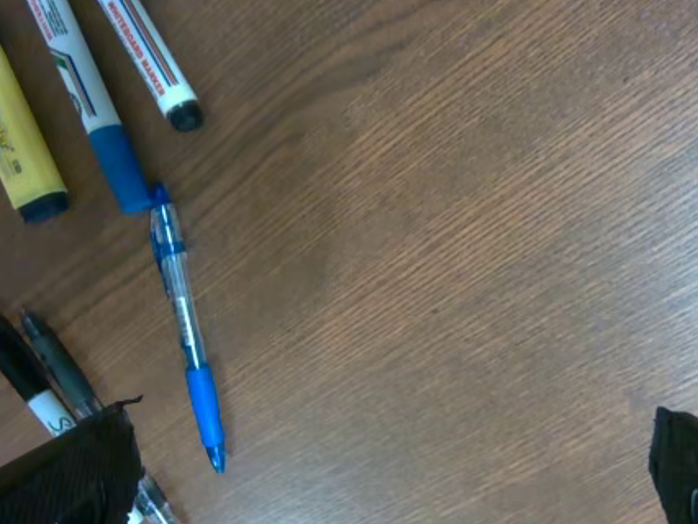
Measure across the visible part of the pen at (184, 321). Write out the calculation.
Physical span: about 14.1 cm
Edge pixels: (155, 189), (219, 472)
Span in the image = sqrt((219 - 155)^2 + (472 - 189)^2) = 290 px
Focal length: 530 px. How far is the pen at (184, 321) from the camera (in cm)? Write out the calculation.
Distance = focal length * physical span / span in the image = 530 * 14.1 / 290 = 25.8 cm
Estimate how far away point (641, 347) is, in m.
0.219
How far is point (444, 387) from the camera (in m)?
0.239
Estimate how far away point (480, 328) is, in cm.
23.1
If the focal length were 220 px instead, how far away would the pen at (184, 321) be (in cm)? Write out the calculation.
Distance = focal length * physical span / span in the image = 220 * 14.1 / 290 = 10.7 cm
